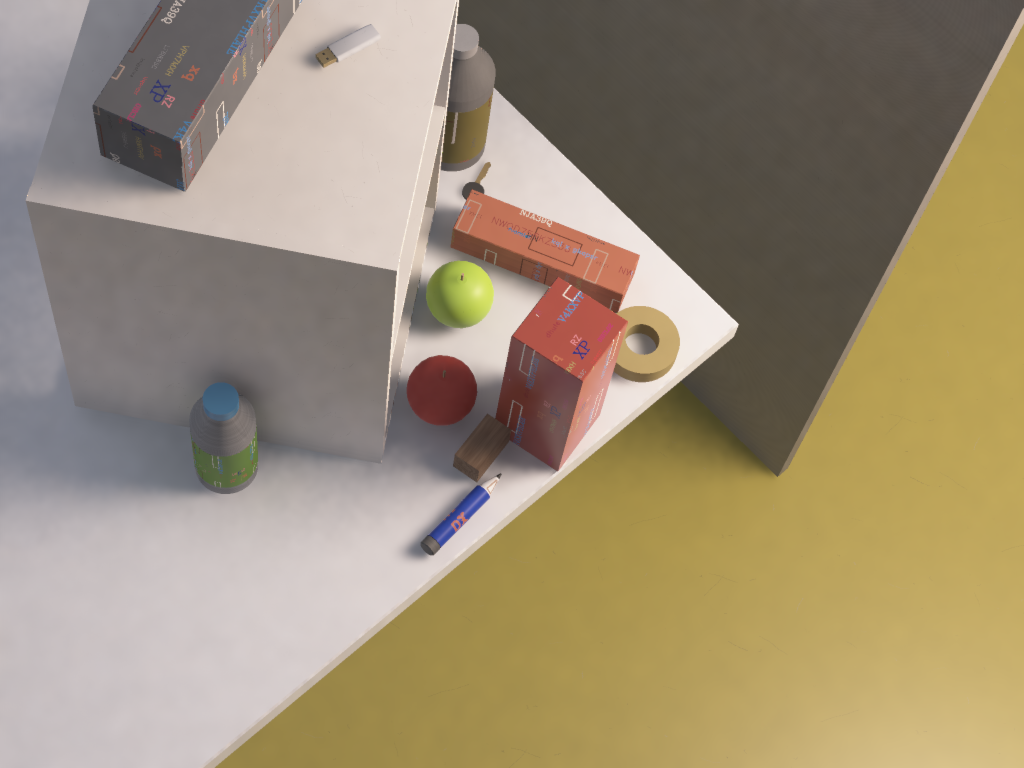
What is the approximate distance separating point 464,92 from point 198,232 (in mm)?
430

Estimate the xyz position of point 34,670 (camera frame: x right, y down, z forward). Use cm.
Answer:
(-40.6, 24.4, 176.0)

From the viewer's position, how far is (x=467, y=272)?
1899 mm

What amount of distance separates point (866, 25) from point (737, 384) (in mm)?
768

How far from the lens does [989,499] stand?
9.105 ft

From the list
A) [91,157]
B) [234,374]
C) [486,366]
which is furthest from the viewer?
[486,366]

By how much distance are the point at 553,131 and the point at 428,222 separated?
2.331ft

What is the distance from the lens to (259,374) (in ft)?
5.72

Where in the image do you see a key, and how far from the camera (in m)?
(477, 183), 2.003 m

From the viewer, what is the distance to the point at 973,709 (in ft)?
8.68

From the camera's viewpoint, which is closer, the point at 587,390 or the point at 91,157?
the point at 91,157

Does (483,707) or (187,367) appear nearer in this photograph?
(187,367)

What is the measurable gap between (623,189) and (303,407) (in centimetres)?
90.7

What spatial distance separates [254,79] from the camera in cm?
160.5

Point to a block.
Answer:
(482, 448)

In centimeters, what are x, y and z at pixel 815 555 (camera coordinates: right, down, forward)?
(39.9, 22.5, 271.8)

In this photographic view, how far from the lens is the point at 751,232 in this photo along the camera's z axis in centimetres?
241.7

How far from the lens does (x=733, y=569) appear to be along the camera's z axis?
8.854 ft

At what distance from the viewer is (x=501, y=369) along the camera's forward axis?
6.308 feet
